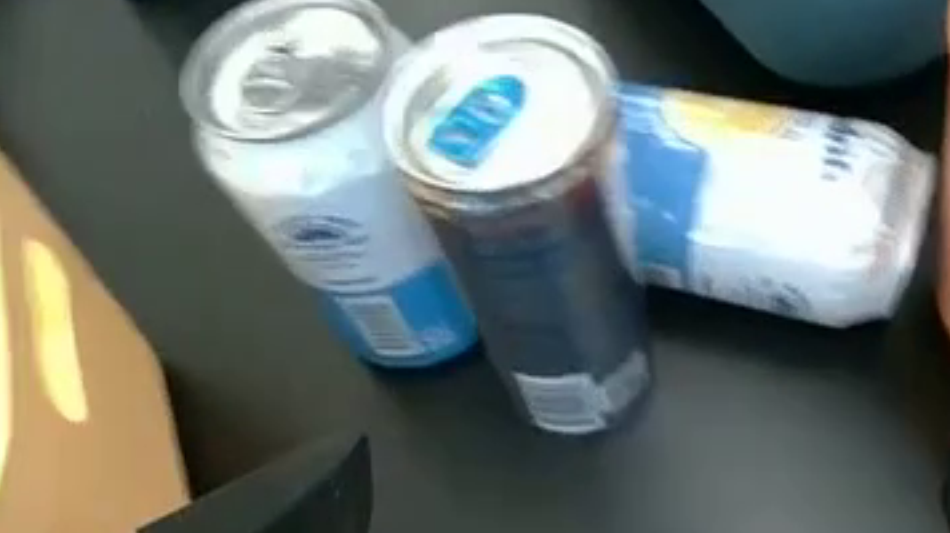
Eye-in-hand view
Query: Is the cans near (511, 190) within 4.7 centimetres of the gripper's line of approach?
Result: yep
